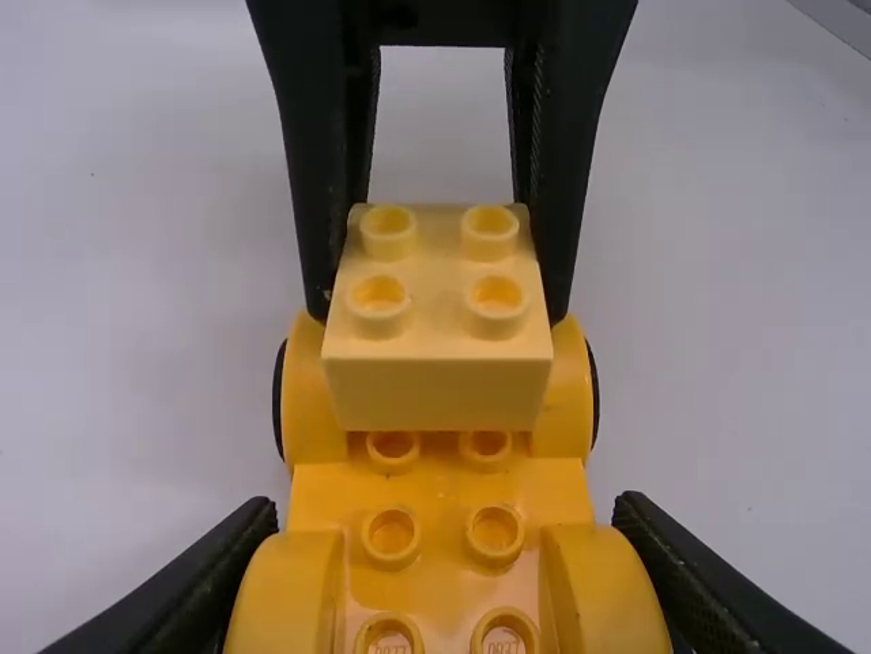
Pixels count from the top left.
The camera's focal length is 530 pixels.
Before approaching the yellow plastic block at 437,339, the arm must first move 0.002 m left and 0.037 m up.
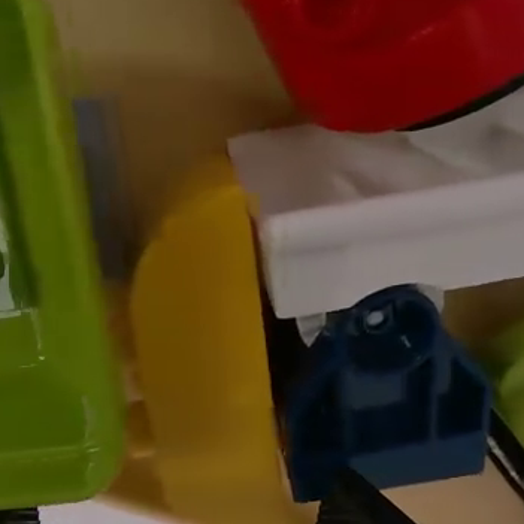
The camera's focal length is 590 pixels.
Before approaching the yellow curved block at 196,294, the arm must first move 0.002 m right and 0.035 m up.
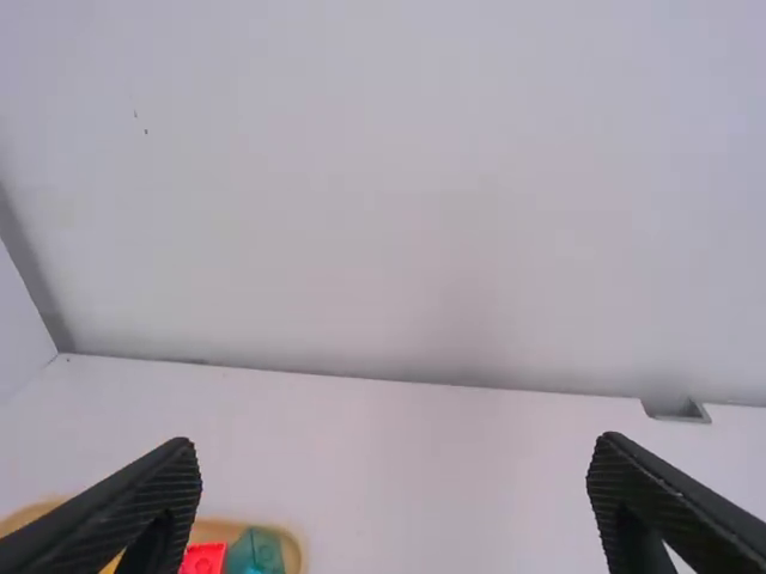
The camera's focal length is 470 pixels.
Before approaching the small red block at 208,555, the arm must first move 0.144 m left and 0.270 m down.
